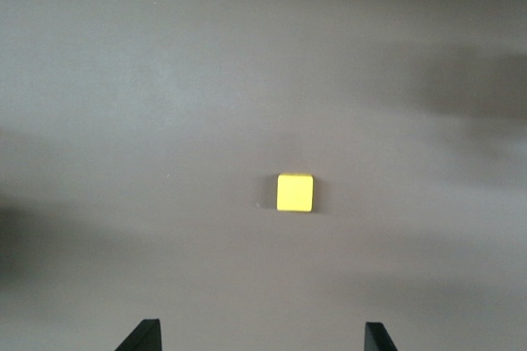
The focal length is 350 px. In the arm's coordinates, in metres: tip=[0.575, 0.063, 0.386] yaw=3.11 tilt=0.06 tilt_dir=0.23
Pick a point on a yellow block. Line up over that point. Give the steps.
Yellow block: at (293, 185)
Going straight down, the gripper lands at: (293, 209)
Error right in the picture ≈ 0.002 m
Error up in the picture ≈ 0.042 m
Picture right, in the arm's axes = (cos(yaw), sin(yaw)) = (cos(3.11), sin(3.11)) = (-1.000, 0.032)
Picture up, in the arm's axes = (-sin(yaw), cos(yaw)) = (-0.032, -1.000)
Move = error right * picture right + error up * picture up = 0.002 * (-1.000, 0.032) + 0.042 * (-0.032, -1.000) = (-0.003, -0.042) m
Goal = tip + move = (0.575, 0.063) + (-0.003, -0.042) = (0.572, 0.021) m
Length of the move = sqrt((-0.003)^2 + (-0.042)^2) = 0.042 m
Already lined up (within 0.02 m)? 0.042 >= 0.02, so no
